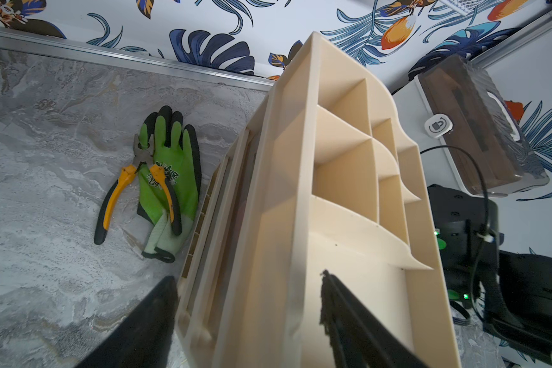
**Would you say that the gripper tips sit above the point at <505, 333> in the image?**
Yes.

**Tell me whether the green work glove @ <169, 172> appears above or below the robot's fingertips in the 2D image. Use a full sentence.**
The green work glove @ <169, 172> appears above the robot's fingertips in the 2D image.

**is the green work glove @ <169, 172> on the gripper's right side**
no

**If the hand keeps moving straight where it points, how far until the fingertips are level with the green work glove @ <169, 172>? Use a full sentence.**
Only counting the approach direction, the green work glove @ <169, 172> is forward of the fingertip plane by 24.4 centimetres.

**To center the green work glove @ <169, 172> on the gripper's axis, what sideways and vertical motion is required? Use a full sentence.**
The alignment correction needed for the green work glove @ <169, 172> in gripper coordinates is 13.3 centimetres to the left and 7.5 centimetres down.

